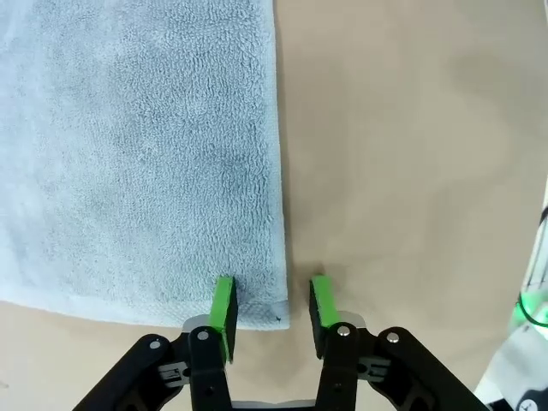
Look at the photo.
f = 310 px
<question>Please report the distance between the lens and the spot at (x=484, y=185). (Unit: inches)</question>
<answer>Approximately 5.2 in.</answer>
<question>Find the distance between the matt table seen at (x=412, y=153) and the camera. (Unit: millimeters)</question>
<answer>Roughly 131 mm from the viewpoint.</answer>
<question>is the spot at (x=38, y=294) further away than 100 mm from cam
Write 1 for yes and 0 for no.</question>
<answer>1</answer>
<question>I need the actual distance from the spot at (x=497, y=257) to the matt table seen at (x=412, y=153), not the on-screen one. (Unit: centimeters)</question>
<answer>Close to 8.5 cm.</answer>
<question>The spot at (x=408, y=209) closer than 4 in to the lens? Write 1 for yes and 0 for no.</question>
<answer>0</answer>
